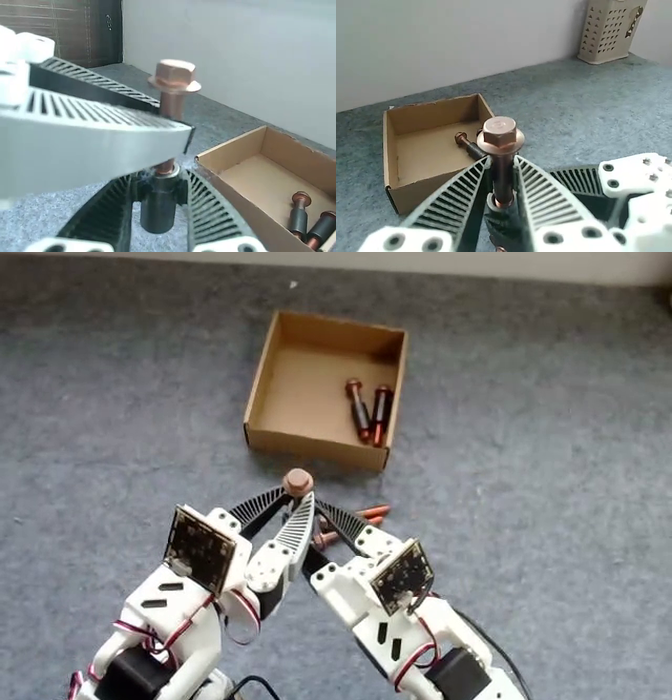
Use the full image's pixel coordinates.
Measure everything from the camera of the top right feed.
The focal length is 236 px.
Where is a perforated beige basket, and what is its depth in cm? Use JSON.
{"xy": [609, 29], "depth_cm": 53.0}
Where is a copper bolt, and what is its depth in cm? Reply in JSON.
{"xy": [503, 133], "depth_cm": 9.7}
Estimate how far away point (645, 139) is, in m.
0.394
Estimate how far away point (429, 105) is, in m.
0.373
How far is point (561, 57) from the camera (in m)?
0.638
